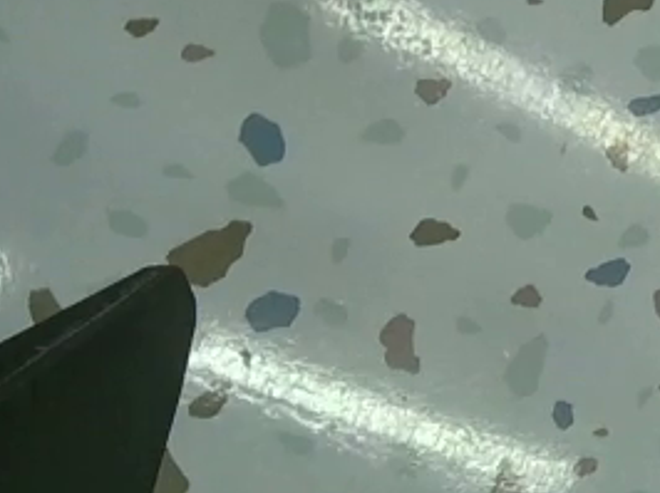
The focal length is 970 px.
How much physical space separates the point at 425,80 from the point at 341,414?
106 mm

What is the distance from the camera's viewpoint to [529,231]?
0.31 meters

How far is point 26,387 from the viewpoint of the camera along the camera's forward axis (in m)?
0.11

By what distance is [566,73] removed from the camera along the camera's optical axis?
0.30 metres

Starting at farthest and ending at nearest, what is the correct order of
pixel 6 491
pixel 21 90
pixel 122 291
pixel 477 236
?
pixel 477 236 → pixel 21 90 → pixel 122 291 → pixel 6 491

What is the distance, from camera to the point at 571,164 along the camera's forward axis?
0.30m

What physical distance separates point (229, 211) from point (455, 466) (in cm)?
10.9

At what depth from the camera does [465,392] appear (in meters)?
0.31

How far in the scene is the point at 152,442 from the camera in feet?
0.47

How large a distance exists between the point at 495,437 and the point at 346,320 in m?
0.06

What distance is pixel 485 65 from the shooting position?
11.62 inches

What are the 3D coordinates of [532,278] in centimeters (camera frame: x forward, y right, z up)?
(31.0, 6.5, -1.1)

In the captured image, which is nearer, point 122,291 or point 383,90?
point 122,291

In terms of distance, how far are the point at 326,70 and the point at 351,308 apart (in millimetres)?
73

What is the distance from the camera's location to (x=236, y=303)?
0.30 m

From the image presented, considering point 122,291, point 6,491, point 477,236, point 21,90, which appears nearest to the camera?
point 6,491

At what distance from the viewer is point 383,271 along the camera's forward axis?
0.992ft

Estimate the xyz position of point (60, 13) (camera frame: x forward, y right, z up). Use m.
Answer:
(0.277, -0.073, 0.064)

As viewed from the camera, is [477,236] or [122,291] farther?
[477,236]

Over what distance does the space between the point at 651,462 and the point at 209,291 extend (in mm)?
159

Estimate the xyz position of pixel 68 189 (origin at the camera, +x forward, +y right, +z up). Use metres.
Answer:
(0.286, -0.071, 0.017)

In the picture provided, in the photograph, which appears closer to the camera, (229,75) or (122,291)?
(122,291)

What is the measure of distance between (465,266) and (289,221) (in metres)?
0.06
